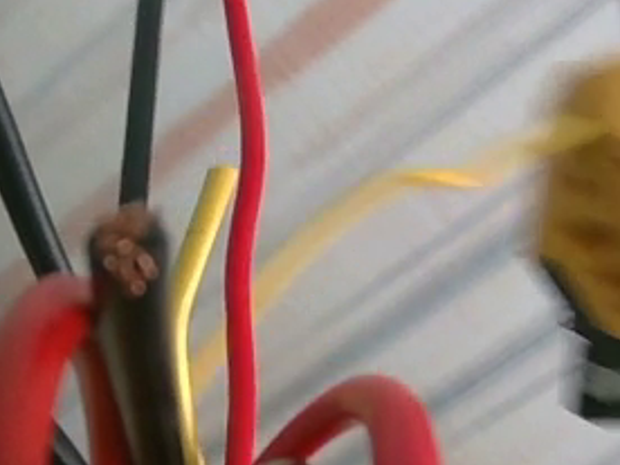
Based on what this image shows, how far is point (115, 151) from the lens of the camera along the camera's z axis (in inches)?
29.77

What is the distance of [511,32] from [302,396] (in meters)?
0.326

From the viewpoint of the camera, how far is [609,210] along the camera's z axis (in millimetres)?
172

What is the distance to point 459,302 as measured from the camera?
0.714m

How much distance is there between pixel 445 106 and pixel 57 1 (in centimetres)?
34.4

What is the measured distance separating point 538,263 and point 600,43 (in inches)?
22.05

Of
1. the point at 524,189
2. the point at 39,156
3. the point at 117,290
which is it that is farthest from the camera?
the point at 39,156

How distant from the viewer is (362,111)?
729 mm

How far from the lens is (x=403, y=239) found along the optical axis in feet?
2.370

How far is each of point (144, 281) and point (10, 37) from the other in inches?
30.07

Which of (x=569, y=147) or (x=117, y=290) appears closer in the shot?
(x=117, y=290)

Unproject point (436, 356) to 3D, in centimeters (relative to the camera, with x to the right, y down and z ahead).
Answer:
(9.9, 10.0, 71.6)

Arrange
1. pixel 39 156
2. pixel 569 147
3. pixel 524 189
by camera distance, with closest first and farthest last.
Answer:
pixel 569 147 → pixel 524 189 → pixel 39 156

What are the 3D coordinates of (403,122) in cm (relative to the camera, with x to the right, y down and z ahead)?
(7.1, -8.5, 72.4)

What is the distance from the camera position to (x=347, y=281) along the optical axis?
727 millimetres

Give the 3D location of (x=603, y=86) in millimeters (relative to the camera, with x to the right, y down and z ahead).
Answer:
(50, -25, 164)

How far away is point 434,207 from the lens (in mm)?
719

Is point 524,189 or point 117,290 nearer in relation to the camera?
point 117,290

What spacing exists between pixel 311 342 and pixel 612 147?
0.580m

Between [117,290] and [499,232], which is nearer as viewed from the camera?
[117,290]

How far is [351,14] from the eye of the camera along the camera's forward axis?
0.731 metres

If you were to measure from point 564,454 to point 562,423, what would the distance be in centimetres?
2.5

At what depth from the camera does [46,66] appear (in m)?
0.765
